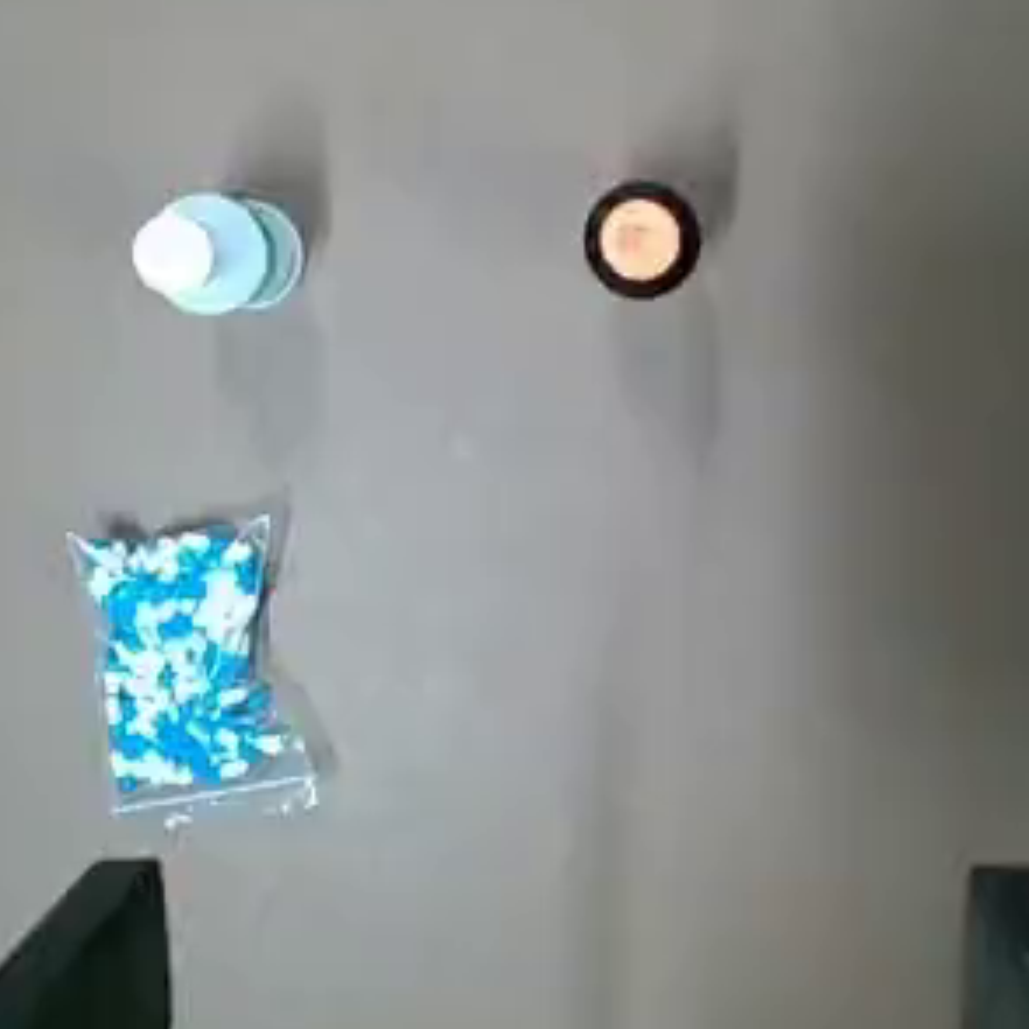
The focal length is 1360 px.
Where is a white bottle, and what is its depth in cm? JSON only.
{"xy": [225, 253], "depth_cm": 51.2}
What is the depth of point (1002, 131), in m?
0.58
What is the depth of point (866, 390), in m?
0.59
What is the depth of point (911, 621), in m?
0.61
